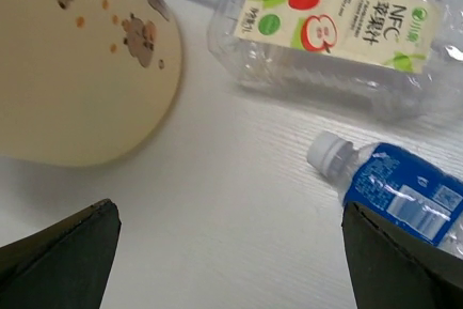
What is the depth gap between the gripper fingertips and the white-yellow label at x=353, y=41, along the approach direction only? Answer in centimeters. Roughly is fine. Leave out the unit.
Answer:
16
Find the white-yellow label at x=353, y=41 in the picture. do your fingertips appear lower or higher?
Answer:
Lower
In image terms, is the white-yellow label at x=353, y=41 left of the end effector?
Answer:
Nope
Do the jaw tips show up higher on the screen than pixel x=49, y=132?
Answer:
Nope
